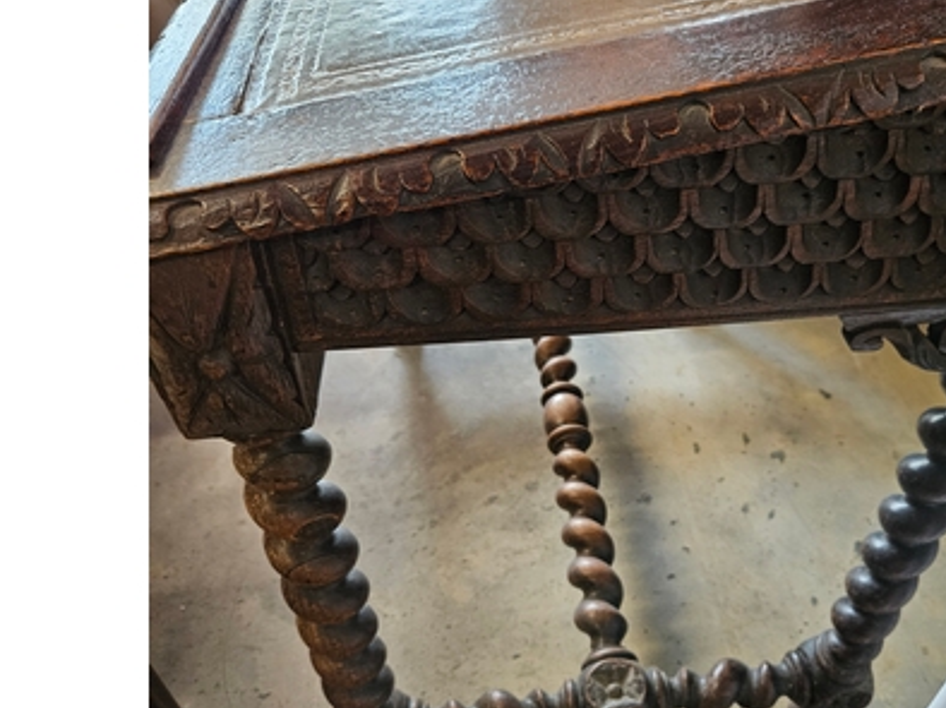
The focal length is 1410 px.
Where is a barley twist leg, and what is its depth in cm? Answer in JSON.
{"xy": [330, 598], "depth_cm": 123.9}
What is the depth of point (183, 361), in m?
0.964
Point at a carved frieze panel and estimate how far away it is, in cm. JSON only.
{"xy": [699, 238], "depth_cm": 98.3}
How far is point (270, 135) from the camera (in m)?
0.922
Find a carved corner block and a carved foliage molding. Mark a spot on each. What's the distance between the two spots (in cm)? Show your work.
Carved corner block: at (224, 349), depth ≈ 96.2 cm
Carved foliage molding: at (589, 150), depth ≈ 87.5 cm
Offset across the image ≈ 27.9 cm
Depth offset = 96.2 - 87.5 = 8.7 cm
Straight-line distance = sqrt(offset across the image^2 + depth offset^2) = sqrt(27.9^2 + 8.7^2) = 29.2 cm
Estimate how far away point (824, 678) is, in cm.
151.3
